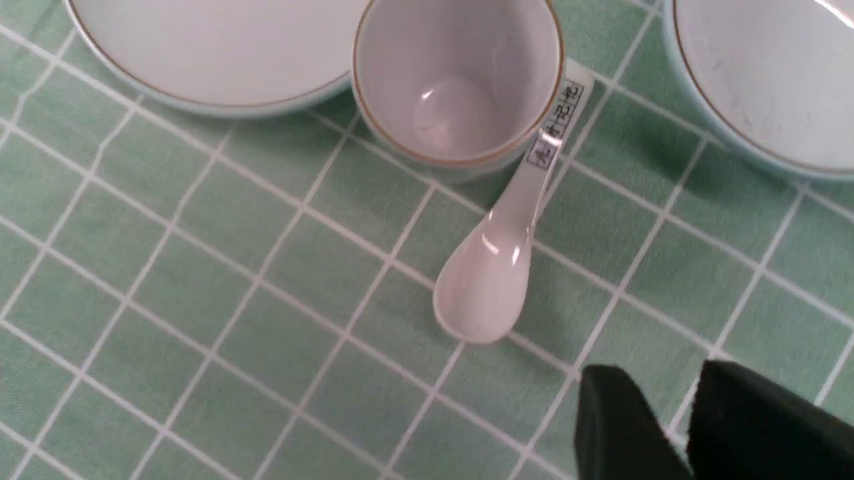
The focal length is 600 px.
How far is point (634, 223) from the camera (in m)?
0.268
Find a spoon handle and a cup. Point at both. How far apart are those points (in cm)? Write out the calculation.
Spoon handle: pixel (520, 204), depth ≈ 26.3 cm
Cup: pixel (458, 59), depth ≈ 25.8 cm
Offset across the image ≈ 6.7 cm
Depth offset = 26.3 − 25.8 = 0.5 cm
Distance = √(offset across the image² + depth offset²) = √(6.7² + 0.5²) = 6.7 cm
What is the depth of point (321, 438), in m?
0.270
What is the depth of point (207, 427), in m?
0.273
